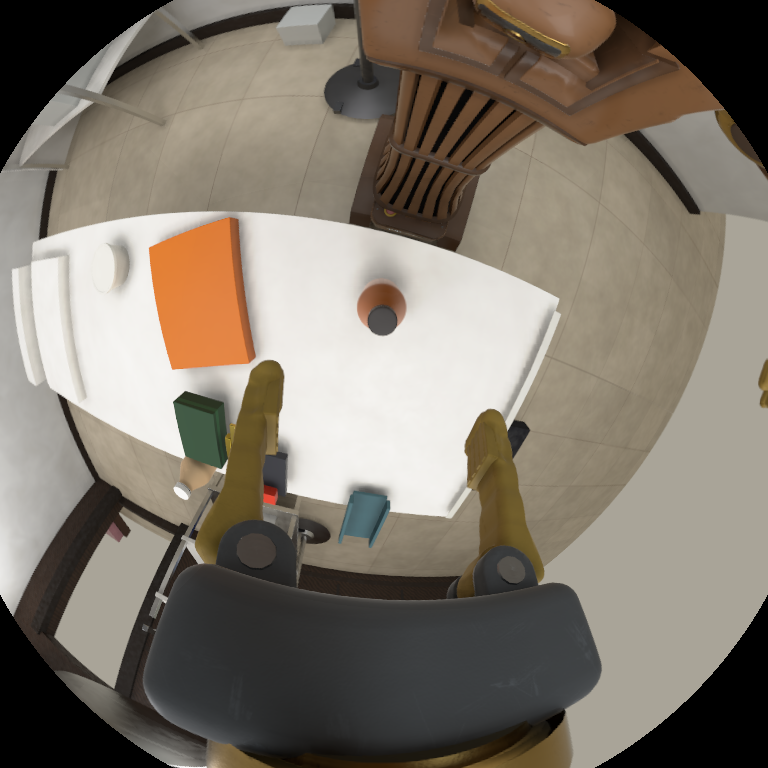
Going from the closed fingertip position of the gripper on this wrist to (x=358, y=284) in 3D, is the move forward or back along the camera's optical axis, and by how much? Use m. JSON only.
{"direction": "forward", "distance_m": 0.303}

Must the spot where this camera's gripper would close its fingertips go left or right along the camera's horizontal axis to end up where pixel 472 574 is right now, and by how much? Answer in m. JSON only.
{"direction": "right", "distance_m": 0.026}

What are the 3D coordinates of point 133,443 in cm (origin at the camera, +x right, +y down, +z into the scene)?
(-227.7, 54.1, 158.7)

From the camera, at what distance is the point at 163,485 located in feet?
5.954

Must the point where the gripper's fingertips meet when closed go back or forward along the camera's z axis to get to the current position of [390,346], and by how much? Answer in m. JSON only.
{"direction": "forward", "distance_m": 0.356}

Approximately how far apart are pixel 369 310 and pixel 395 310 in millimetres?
31

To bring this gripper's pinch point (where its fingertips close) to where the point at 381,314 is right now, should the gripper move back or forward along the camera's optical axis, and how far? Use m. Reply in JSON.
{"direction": "forward", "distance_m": 0.131}

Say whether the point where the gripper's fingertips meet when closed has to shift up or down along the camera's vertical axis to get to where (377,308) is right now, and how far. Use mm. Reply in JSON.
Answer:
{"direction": "up", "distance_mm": 90}

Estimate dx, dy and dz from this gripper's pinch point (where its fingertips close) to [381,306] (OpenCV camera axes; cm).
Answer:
(-0.1, -9.3, 13.0)

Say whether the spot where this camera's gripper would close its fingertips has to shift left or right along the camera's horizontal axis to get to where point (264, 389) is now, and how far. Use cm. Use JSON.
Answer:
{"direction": "left", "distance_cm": 4.9}

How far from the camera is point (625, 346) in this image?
4.161ft

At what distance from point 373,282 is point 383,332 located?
5.18 inches

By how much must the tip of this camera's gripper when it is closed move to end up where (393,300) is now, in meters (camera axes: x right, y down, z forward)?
(0.013, -0.114, 0.173)

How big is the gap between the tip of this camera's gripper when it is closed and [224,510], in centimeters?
9.3

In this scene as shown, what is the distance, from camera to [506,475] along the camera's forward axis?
0.094m

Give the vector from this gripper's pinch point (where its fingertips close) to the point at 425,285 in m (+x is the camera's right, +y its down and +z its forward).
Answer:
(0.075, -0.187, 0.305)

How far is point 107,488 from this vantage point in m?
1.886

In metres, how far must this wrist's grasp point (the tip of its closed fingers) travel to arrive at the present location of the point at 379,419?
0.433

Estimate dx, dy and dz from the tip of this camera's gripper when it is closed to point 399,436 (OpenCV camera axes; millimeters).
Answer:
(36, 105, 450)
